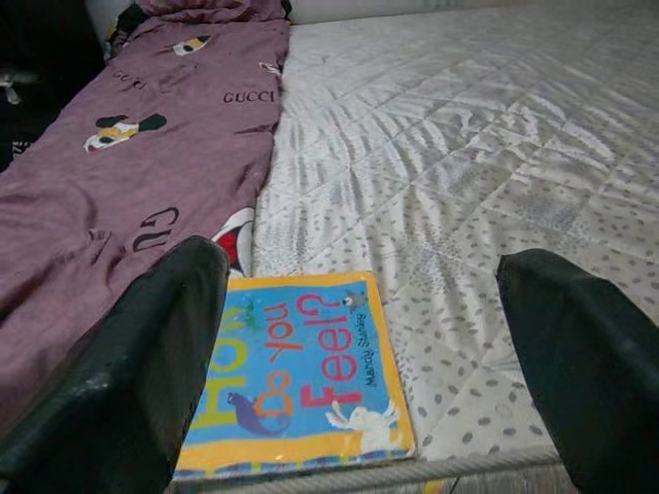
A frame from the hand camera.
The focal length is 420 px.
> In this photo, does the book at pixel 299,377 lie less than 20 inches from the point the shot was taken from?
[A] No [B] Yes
[B] Yes
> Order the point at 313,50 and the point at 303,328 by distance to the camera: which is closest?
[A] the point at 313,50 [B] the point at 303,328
[B] the point at 303,328
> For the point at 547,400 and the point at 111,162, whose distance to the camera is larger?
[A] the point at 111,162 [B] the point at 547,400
[A] the point at 111,162
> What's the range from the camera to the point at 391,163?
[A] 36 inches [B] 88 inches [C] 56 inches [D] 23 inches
[D] 23 inches
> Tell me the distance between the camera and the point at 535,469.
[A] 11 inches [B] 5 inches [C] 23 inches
[A] 11 inches
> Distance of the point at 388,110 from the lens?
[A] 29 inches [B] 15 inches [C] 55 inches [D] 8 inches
[A] 29 inches
